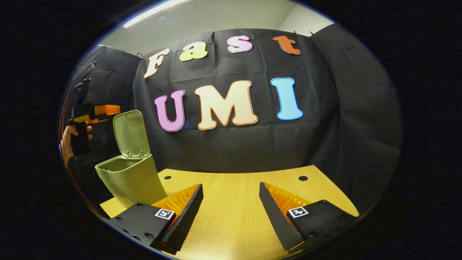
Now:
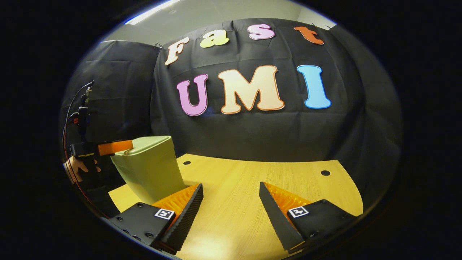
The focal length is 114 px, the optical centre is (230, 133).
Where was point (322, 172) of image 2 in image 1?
[299, 178]
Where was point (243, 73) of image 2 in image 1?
[219, 89]
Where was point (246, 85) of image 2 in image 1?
[221, 101]
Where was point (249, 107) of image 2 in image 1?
[224, 123]
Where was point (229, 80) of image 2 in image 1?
[205, 96]
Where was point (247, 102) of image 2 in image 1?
[222, 118]
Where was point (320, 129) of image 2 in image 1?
[294, 138]
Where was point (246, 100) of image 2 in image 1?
[221, 115]
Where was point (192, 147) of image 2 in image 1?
[171, 162]
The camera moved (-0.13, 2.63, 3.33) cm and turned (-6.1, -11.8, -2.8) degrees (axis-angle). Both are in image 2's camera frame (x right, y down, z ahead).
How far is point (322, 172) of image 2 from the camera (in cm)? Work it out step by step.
Match in image 1: (299, 178)
Lens distortion: too large to triangulate
Estimated depth ≈ 44.9 cm
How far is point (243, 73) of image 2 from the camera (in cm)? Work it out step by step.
Match in image 1: (219, 89)
Lens distortion: too large to triangulate
Estimated depth ≈ 62.9 cm
